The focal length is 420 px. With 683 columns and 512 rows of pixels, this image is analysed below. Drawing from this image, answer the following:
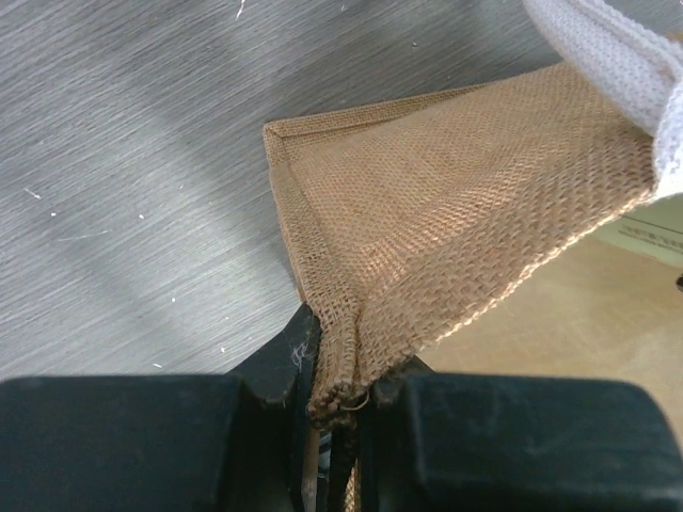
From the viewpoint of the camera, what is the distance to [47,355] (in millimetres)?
331

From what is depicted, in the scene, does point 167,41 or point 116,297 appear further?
point 116,297

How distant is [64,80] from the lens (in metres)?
0.246

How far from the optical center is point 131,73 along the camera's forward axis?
0.251 meters

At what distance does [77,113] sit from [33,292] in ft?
0.459

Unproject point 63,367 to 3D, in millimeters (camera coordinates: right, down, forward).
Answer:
(-228, 90, 339)

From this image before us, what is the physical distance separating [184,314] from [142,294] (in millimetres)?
35

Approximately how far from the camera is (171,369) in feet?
1.193

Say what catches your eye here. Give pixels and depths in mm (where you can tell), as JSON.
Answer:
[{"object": "bench", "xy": [127, 161], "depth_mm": 275}, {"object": "boxy tan-brown canvas bag", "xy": [448, 213]}]

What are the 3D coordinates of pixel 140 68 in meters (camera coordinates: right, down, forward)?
(-0.122, -0.115, 0.251)

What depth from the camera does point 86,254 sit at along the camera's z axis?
299 millimetres

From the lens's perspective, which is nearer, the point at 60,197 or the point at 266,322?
the point at 60,197

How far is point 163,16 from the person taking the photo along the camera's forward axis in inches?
9.50

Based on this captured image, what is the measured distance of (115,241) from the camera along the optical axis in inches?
11.76

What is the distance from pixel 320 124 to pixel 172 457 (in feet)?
0.896

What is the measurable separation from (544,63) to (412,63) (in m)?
0.103

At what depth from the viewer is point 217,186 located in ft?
0.971

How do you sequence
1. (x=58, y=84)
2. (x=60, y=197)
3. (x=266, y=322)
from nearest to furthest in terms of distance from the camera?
(x=58, y=84), (x=60, y=197), (x=266, y=322)
